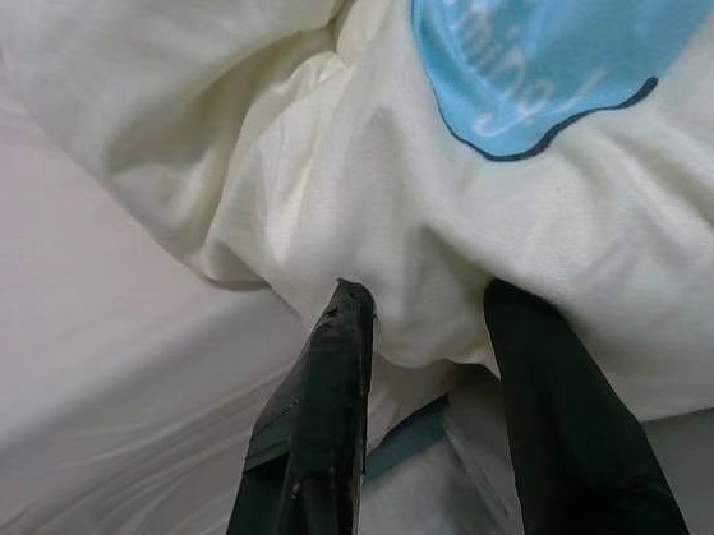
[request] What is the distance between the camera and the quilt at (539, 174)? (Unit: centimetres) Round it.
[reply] 9 cm
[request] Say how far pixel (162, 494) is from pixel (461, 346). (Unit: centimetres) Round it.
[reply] 23 cm
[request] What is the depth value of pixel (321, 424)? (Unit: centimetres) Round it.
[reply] 7 cm
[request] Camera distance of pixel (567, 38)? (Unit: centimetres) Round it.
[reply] 8 cm
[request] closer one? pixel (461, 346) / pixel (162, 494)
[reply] pixel (461, 346)
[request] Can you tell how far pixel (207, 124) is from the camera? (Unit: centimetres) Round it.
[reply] 15 cm
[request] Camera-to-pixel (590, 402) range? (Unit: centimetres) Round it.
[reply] 7 cm
